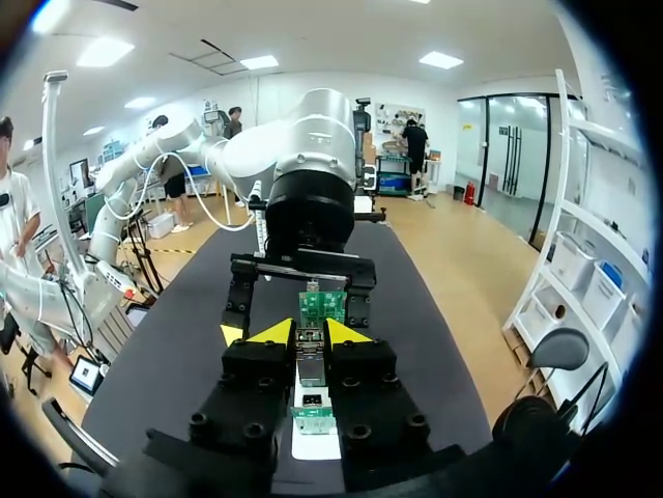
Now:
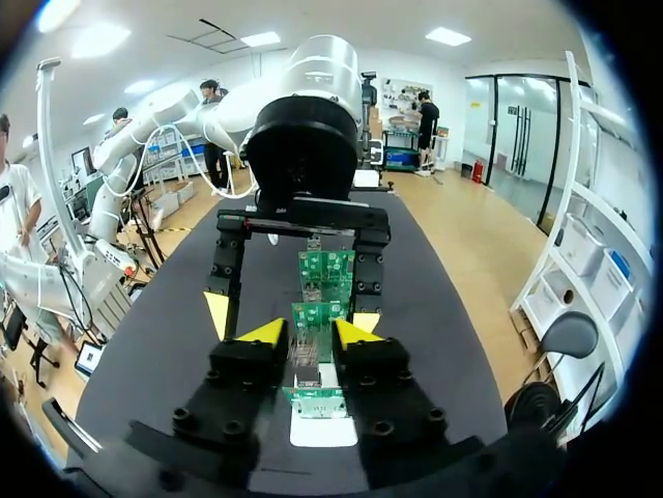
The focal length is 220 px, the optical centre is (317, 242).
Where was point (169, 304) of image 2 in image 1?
[174, 329]
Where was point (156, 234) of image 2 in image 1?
[152, 255]
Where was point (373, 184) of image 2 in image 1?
[366, 210]
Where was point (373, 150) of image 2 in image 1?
[366, 176]
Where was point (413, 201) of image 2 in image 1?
[406, 226]
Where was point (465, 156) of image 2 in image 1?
[457, 178]
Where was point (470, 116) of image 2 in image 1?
[462, 138]
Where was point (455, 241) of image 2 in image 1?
[447, 264]
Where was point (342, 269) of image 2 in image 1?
[337, 306]
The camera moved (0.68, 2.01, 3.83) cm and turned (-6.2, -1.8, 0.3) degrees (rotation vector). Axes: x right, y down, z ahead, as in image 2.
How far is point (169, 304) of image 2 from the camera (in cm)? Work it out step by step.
In image 1: (174, 329)
Lens distortion: too large to triangulate
Estimated depth: about 35.7 cm
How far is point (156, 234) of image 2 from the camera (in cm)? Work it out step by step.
In image 1: (152, 255)
Lens distortion: too large to triangulate
Estimated depth: about 217.5 cm
